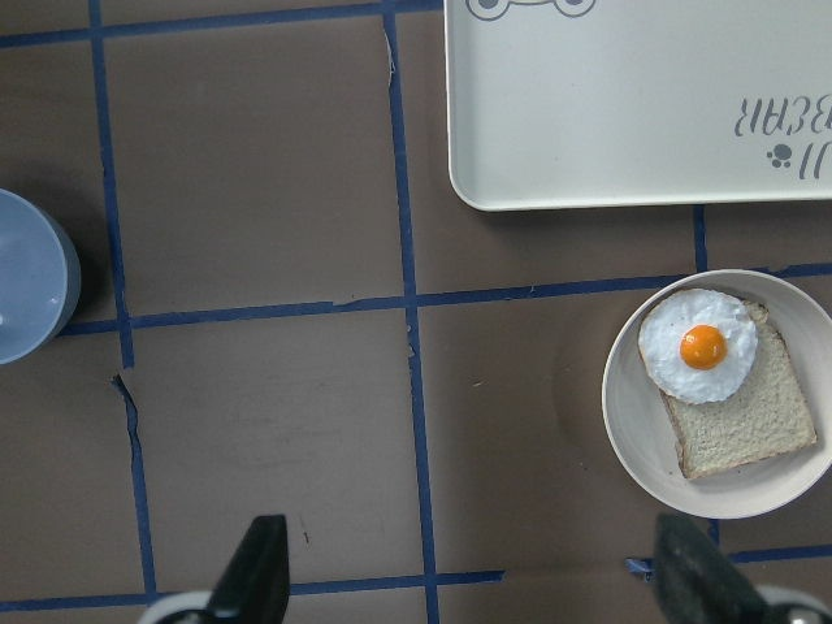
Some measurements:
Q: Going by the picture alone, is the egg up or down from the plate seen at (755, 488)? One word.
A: up
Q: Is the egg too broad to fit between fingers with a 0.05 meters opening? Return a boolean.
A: true
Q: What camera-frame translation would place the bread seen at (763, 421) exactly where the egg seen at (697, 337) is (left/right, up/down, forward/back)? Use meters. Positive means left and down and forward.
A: (0.061, -0.068, -0.017)
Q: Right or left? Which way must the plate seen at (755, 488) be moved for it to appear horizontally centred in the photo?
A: left
